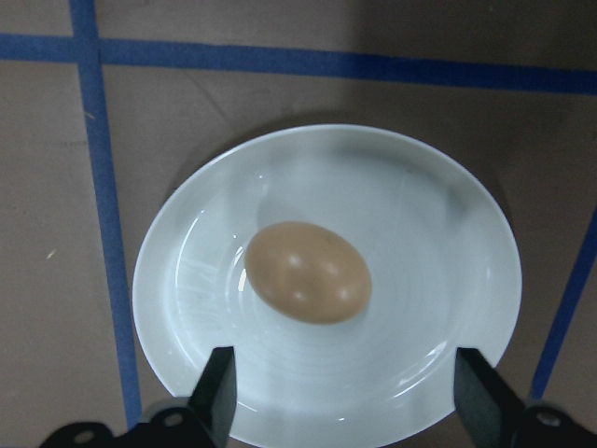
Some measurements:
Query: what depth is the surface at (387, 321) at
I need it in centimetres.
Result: The distance between the lens and the surface at (387, 321) is 22.7cm.
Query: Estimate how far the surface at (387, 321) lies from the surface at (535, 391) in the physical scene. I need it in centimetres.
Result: As the crow flies, the surface at (535, 391) to the surface at (387, 321) is 10.9cm.
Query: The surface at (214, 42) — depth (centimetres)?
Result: Relative to the camera, the surface at (214, 42) sits at a depth of 17.6cm.
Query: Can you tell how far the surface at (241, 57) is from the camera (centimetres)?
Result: From the lens, the surface at (241, 57) is about 17.8cm away.
